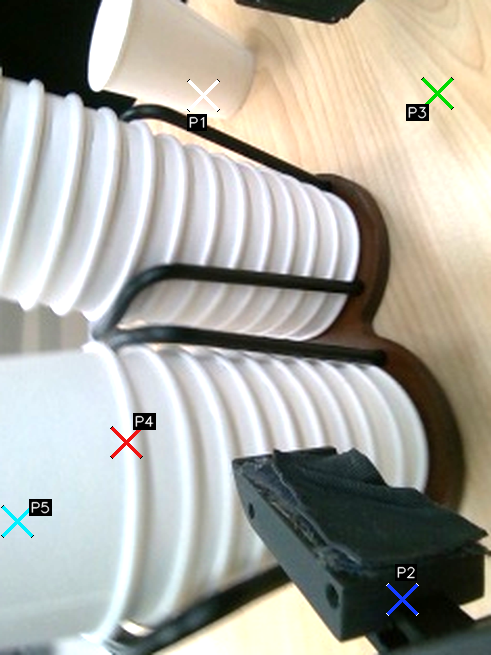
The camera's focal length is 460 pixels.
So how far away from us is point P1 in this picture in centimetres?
33.7 centimetres
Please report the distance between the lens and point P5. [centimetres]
10.9 centimetres
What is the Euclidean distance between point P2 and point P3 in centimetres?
22.0 centimetres
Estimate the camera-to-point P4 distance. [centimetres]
12.4 centimetres
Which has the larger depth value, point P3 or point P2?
point P3
